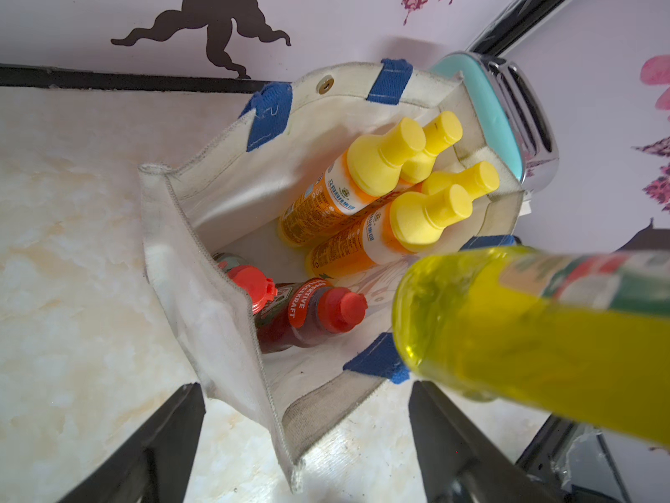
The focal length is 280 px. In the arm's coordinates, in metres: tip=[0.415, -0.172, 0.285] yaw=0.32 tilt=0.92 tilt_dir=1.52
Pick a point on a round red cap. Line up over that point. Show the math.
Round red cap: at (249, 278)
Going straight down, the gripper lands at: (202, 368)
Error right in the picture ≈ -0.004 m
Error up in the picture ≈ 0.054 m
Picture right, in the arm's axes = (cos(yaw), sin(yaw)) = (cos(0.32), sin(0.32)) = (0.949, 0.315)
Picture up, in the arm's axes = (-sin(yaw), cos(yaw)) = (-0.315, 0.949)
Move = error right × picture right + error up × picture up = -0.004 × (0.949, 0.315) + 0.054 × (-0.315, 0.949) = (-0.021, 0.050) m
Goal = tip + move = (0.415, -0.172) + (-0.021, 0.050) = (0.394, -0.122) m
Distance to move = √((-0.021)² + 0.050²) = 0.054 m
Lined up to begin with (within 0.02 m)? 0.054 ≥ 0.02, so no
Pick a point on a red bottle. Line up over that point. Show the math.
Red bottle: at (313, 309)
Going straight down, the gripper lands at: (202, 368)
Error right in the picture ≈ 0.055 m
Error up in the picture ≈ 0.044 m
Picture right, in the arm's axes = (cos(yaw), sin(yaw)) = (cos(0.32), sin(0.32)) = (0.949, 0.315)
Picture up, in the arm's axes = (-sin(yaw), cos(yaw)) = (-0.315, 0.949)
Move = error right × picture right + error up × picture up = 0.055 × (0.949, 0.315) + 0.044 × (-0.315, 0.949) = (0.038, 0.059) m
Goal = tip + move = (0.415, -0.172) + (0.038, 0.059) = (0.453, -0.113) m
Distance to move = √(0.038² + 0.059²) = 0.070 m
Lined up to begin with (within 0.02 m)? 0.070 ≥ 0.02, so no
